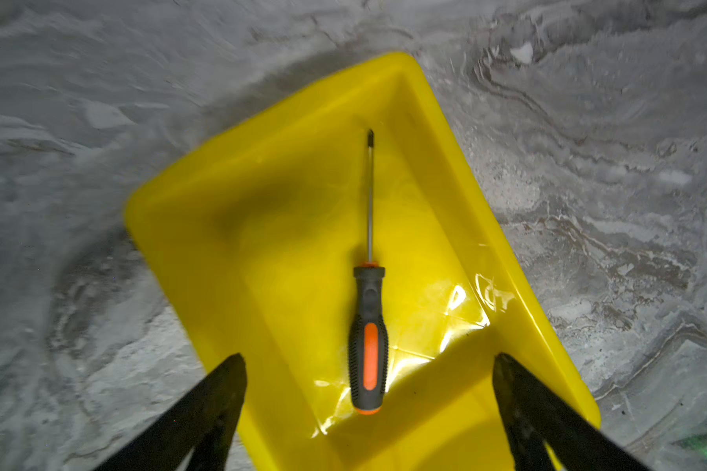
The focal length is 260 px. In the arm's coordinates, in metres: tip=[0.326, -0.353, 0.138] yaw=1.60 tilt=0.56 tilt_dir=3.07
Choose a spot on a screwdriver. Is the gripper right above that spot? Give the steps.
Screwdriver: at (367, 336)
Where the gripper would land: (362, 315)
Error right in the picture ≈ 0.004 m
Error up in the picture ≈ -0.012 m
Picture right, in the arm's axes = (cos(yaw), sin(yaw)) = (cos(1.60), sin(1.60)) = (-0.029, 1.000)
Picture up, in the arm's axes = (-sin(yaw), cos(yaw)) = (-1.000, -0.029)
Move = error right * picture right + error up * picture up = 0.004 * (-0.029, 1.000) + (-0.012) * (-1.000, -0.029) = (0.012, 0.004) m
Target = tip + move = (0.326, -0.353) + (0.012, 0.004) = (0.338, -0.349) m
Length of the move = sqrt(0.012^2 + 0.004^2) = 0.013 m
Lined up (within 0.02 m)? 0.013 < 0.02, so yes
